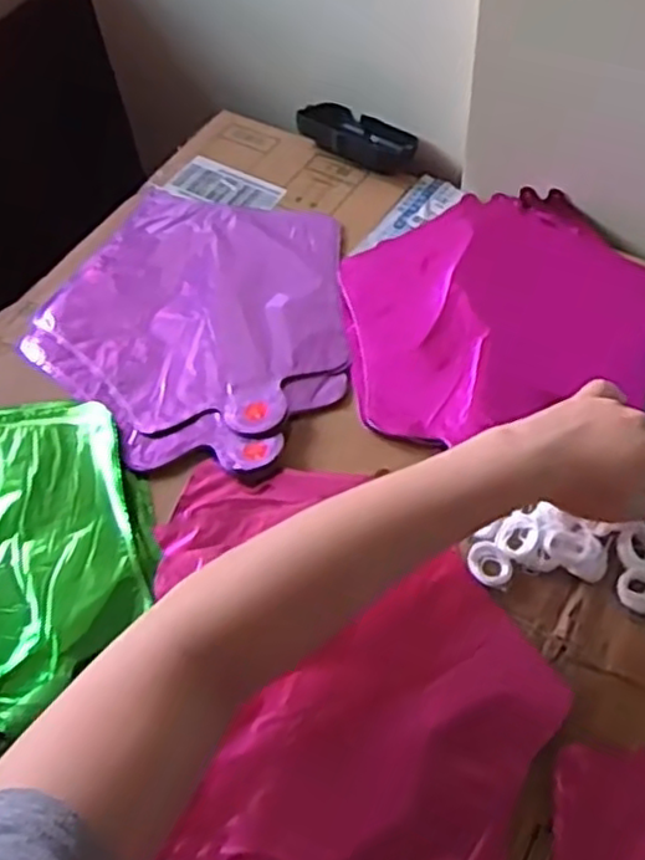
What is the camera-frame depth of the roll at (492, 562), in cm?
49.2
